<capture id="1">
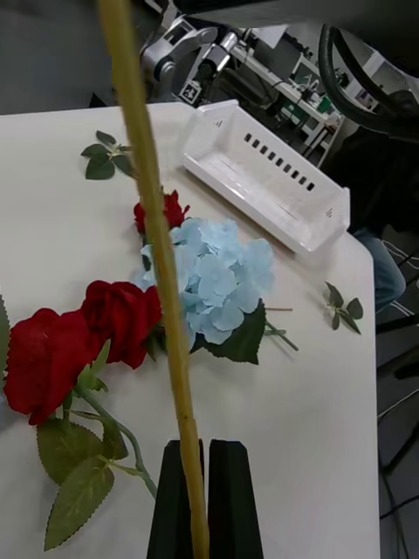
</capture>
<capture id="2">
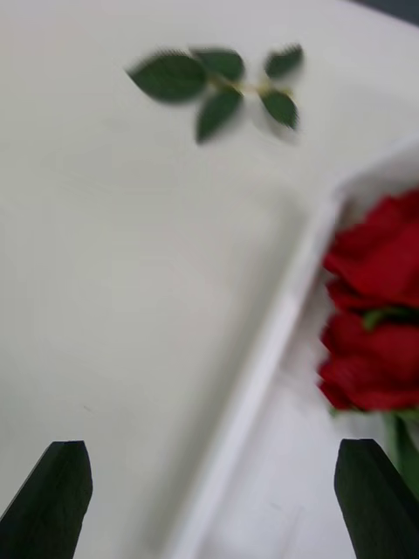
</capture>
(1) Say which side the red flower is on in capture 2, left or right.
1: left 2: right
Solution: 2: right
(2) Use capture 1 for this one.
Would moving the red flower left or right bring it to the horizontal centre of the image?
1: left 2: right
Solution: 2: right
